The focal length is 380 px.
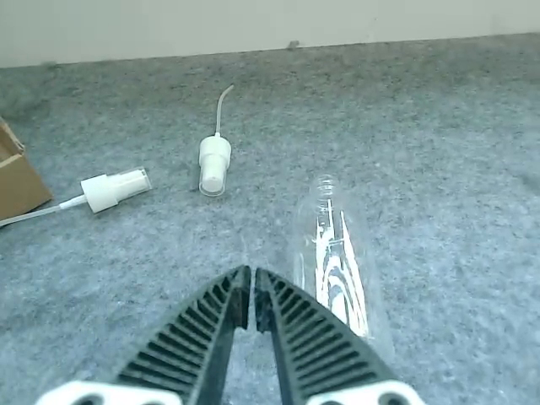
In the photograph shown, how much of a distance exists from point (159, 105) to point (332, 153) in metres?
0.171

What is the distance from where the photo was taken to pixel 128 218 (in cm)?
25.3

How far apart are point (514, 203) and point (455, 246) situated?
0.055 meters

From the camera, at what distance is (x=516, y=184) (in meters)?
0.251

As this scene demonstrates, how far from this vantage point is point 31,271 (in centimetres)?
23.0

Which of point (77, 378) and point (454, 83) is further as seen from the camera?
point (454, 83)

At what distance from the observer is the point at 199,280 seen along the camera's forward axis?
0.710ft

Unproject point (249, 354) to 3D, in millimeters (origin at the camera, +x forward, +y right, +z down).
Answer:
(186, -15, 74)

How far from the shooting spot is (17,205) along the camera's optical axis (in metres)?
0.253

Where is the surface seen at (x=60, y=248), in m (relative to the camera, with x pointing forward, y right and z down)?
(0.241, -0.138, 0.029)

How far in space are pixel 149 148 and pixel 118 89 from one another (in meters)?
0.109

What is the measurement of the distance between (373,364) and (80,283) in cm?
19.5

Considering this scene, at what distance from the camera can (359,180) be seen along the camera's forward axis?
262 millimetres

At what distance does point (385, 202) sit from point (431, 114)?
0.359 ft

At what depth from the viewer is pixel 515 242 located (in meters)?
0.220

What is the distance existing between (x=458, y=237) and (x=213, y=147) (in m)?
0.169

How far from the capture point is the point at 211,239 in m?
0.237

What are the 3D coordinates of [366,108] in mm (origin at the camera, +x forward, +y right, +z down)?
(321, 73, -80)

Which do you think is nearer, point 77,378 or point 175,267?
point 77,378

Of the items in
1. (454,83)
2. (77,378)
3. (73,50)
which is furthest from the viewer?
(73,50)

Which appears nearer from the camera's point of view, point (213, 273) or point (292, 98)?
point (213, 273)

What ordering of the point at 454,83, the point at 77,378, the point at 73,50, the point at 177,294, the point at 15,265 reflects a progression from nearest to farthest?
the point at 77,378 < the point at 177,294 < the point at 15,265 < the point at 454,83 < the point at 73,50

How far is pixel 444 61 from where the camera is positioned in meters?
0.364
